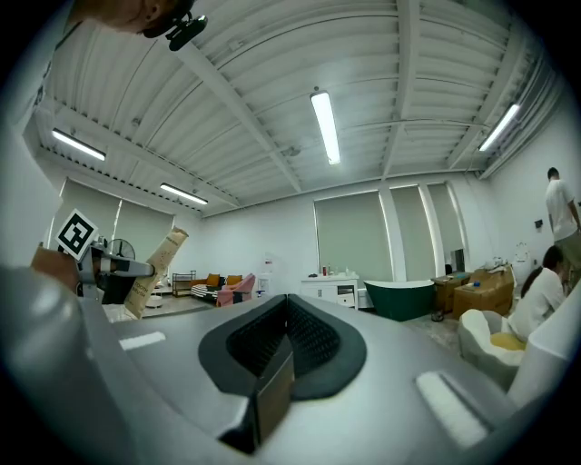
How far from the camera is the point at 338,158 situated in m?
1.814

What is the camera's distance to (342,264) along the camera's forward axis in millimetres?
2654

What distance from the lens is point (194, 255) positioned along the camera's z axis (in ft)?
12.921

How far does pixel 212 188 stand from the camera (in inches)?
112.83

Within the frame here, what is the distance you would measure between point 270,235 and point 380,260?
8.176ft

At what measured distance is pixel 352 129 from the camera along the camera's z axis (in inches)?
54.39

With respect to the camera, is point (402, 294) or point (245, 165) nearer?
point (402, 294)

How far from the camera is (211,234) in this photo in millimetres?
4140

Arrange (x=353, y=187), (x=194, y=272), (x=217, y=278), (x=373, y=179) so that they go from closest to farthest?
(x=373, y=179) < (x=353, y=187) < (x=217, y=278) < (x=194, y=272)

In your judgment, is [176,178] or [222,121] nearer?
[222,121]

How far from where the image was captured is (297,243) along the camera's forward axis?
304.6 centimetres

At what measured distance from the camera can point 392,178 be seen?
2.526 metres

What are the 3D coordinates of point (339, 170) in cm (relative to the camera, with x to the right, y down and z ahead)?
(103.4, -120.7, 257.1)

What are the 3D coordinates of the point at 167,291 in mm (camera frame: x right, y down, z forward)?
(-3341, 1717, 2840)

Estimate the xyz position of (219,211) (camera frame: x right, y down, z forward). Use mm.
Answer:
(-2151, -568, 3941)

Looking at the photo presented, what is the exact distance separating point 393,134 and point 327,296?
2.721 meters

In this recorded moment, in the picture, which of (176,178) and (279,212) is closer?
(176,178)

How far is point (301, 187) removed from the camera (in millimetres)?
3033

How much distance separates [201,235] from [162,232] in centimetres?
128.6

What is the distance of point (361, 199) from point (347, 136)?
57.71 inches

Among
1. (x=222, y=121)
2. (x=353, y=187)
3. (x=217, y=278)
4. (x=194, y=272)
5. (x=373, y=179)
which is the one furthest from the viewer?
(x=194, y=272)

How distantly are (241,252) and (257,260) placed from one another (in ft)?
1.897

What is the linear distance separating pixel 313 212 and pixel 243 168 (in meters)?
1.750
